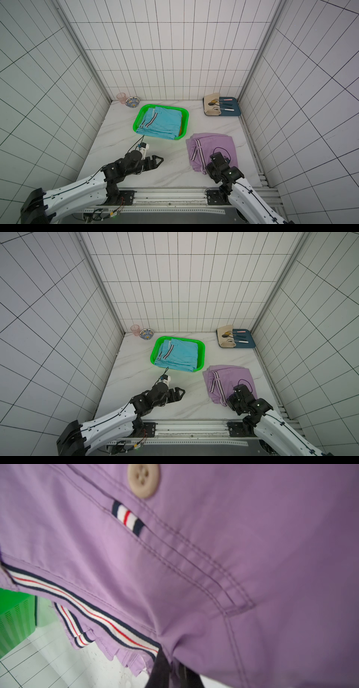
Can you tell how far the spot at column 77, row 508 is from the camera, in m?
0.08 m
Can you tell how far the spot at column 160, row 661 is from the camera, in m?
0.07 m
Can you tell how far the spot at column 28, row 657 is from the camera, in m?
0.57 m
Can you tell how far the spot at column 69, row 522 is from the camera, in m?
0.08 m
